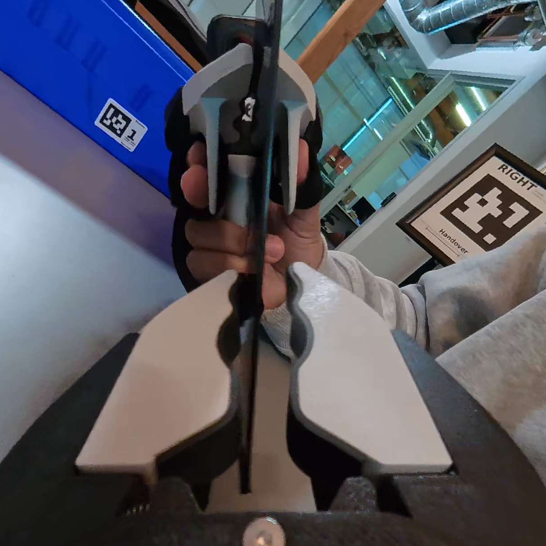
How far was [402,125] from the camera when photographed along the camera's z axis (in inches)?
156.11

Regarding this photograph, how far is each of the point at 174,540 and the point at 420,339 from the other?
0.40m

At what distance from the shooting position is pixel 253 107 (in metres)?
0.16

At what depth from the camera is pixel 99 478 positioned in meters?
0.06

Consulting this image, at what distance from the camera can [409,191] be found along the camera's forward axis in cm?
313.5

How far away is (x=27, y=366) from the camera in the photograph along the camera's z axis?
14.4cm

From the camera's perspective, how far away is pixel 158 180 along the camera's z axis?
38.9 cm

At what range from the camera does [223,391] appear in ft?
0.25

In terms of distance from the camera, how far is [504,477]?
0.196 feet

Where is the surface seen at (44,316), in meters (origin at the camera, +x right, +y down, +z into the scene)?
(-0.108, 0.021, 0.168)

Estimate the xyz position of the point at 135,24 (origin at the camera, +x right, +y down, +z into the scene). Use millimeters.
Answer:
(-174, -311, 477)

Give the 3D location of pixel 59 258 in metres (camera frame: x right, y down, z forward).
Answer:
(-0.121, -0.007, 0.204)

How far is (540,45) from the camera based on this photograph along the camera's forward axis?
294.3cm
